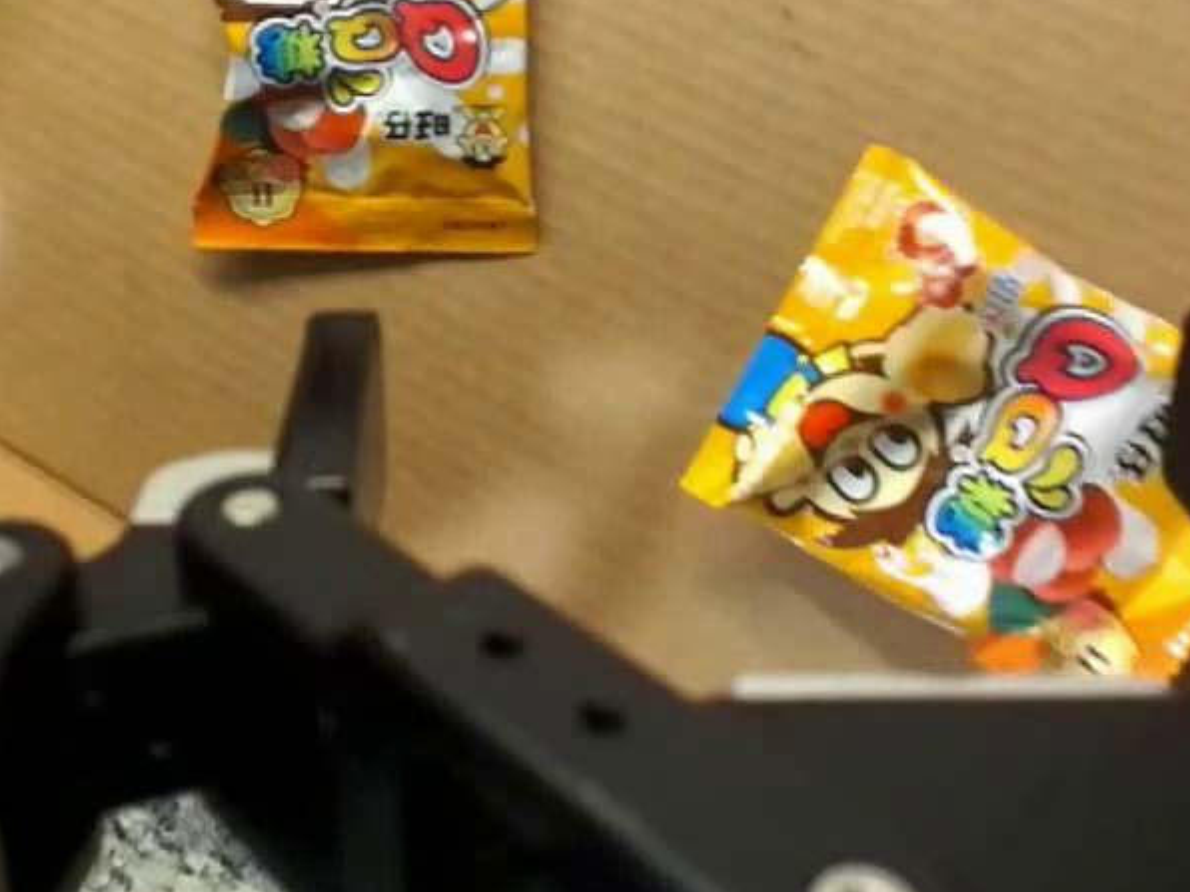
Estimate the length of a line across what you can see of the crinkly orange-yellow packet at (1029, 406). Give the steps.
Actual span ≈ 8.0 cm
Edge pixels: (910, 608), (1100, 289)
Span in the image = √((1100 − 910)² + (608 − 289)²) = 371 px
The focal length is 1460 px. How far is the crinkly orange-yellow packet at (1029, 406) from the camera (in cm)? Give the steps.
Depth = focal length × actual span ÷ span in the image = 1460 × 8.0 ÷ 371 = 31.5 cm
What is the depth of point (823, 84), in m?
0.346
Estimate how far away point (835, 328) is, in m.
0.326
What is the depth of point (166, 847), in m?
0.395
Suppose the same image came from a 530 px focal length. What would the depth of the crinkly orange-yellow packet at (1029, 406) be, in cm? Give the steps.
Depth = focal length × actual span ÷ span in the image = 530 × 8.0 ÷ 371 = 11.4 cm
